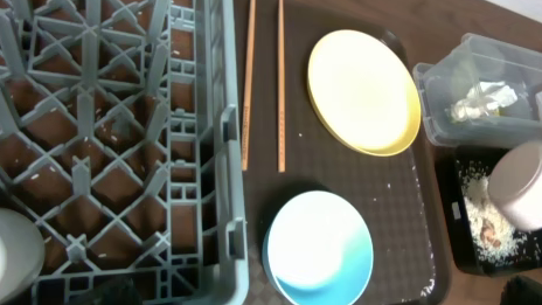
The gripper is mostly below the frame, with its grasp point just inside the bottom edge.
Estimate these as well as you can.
Q1. Left or right: where is the grey dish rack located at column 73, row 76 relative to the jaws?
[A] left
[B] right
A1. A

Q2. how far in front of the tool tip is the light blue bowl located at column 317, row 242, along the approach
[A] 268 mm
[B] 130 mm
[C] 1135 mm
[D] 552 mm
A2. A

Q3. Report the depth value at the grey dish rack.
[A] 336 mm
[B] 482 mm
[C] 690 mm
[D] 987 mm
A3. A

